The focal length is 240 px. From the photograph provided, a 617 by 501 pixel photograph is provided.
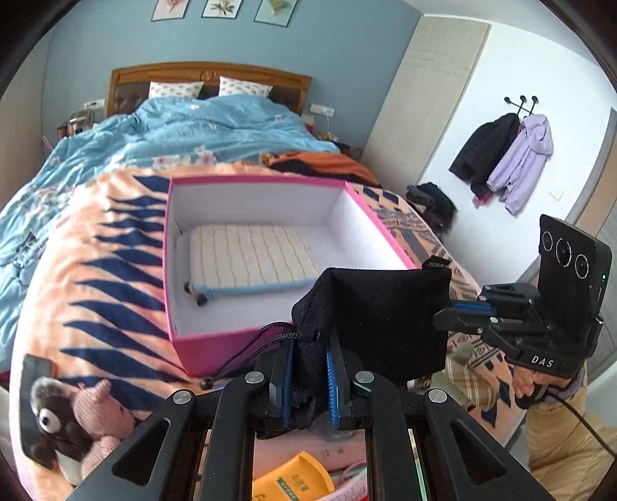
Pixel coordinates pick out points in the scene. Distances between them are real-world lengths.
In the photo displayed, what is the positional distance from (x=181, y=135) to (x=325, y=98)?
155.6 cm

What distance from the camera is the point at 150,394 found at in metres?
0.189

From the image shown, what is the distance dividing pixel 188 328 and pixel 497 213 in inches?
69.34

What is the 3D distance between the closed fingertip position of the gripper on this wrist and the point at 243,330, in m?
0.066

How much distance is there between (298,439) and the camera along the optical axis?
19.1 centimetres

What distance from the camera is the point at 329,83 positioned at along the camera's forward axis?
170.5 cm

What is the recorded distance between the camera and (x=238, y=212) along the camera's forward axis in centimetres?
36.7

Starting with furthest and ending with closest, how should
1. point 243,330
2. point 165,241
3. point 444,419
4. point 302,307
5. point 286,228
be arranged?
point 286,228 → point 165,241 → point 243,330 → point 302,307 → point 444,419

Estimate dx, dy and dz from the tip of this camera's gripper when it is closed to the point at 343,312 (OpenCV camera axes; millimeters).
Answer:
(19, -11, 4)

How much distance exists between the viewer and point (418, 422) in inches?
2.48

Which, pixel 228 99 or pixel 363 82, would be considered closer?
pixel 228 99

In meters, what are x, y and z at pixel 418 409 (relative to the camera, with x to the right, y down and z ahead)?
(0.037, 0.047, 0.065)

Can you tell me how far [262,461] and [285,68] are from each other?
2354 millimetres

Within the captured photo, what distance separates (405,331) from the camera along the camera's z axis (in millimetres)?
148

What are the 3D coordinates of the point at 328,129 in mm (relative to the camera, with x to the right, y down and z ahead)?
(183, -1444, 2093)

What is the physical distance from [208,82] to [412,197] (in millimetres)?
1859

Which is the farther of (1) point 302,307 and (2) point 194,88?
(2) point 194,88

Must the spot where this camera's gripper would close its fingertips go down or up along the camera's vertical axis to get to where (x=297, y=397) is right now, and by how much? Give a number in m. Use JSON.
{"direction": "down", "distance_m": 0.023}

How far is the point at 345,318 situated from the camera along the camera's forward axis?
0.134m

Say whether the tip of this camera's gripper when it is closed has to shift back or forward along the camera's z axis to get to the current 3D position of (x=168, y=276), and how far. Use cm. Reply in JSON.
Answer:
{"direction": "forward", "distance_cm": 6.3}

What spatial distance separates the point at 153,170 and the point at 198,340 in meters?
0.501

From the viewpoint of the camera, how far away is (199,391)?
213 mm

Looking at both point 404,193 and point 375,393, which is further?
point 404,193

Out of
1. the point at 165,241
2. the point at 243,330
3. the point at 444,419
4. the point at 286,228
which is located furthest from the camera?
the point at 286,228

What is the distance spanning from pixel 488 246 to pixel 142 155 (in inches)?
77.25

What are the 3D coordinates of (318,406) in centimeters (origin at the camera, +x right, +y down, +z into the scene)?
(0.4, 6.4, 10.1)

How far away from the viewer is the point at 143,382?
0.194m
